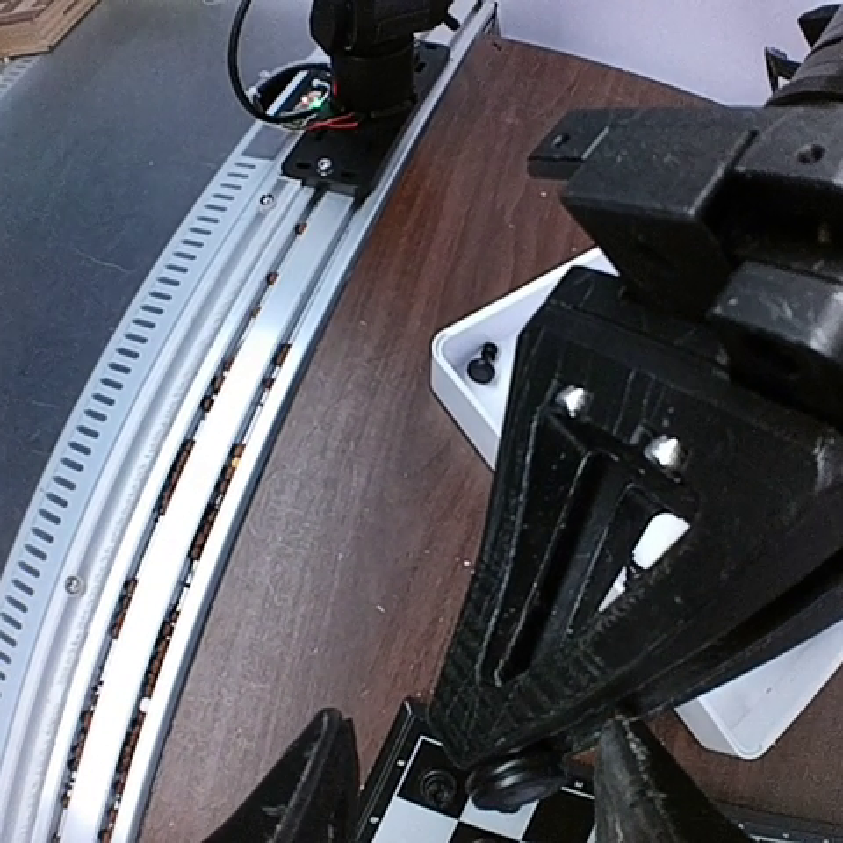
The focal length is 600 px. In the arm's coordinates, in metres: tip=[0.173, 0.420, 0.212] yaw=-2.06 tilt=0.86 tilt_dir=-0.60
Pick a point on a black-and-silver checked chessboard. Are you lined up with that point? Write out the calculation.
Black-and-silver checked chessboard: at (415, 799)
Where the gripper would land, going straight down: (475, 736)
Offset right in the picture ≈ -0.006 m
Offset up in the picture ≈ -0.050 m
Picture right, in the arm's axes = (cos(yaw), sin(yaw)) = (cos(-2.06), sin(-2.06)) = (-0.470, -0.883)
Picture up, in the arm's axes = (-sin(yaw), cos(yaw)) = (0.883, -0.470)
Move = offset right × picture right + offset up × picture up = -0.006 × (-0.470, -0.883) + (-0.050) × (0.883, -0.470) = (-0.041, 0.029) m
Goal = tip + move = (0.173, 0.420) + (-0.041, 0.029) = (0.132, 0.449) m
Length of the move = √((-0.041)² + 0.029²) = 0.050 m
Lined up (within 0.02 m)? 0.050 ≥ 0.02, so no
